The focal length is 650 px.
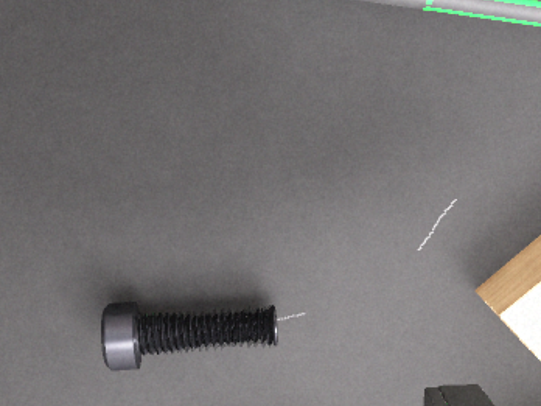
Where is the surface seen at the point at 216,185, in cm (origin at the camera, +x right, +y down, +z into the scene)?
(-1.5, -0.5, 17.8)

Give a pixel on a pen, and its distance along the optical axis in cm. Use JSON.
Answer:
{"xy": [504, 5], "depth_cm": 16.6}

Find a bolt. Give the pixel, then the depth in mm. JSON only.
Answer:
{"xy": [178, 332], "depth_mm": 173}

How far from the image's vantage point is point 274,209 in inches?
7.12

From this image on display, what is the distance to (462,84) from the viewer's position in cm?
17.7

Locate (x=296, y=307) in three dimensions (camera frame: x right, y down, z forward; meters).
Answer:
(0.007, 0.030, 0.189)

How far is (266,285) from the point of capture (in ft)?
0.612

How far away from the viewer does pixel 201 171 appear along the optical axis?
17.6 cm

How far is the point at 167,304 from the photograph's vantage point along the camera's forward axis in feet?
0.608

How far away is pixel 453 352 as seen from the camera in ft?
0.649

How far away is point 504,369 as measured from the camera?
7.91 inches

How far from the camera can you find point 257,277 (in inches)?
7.31
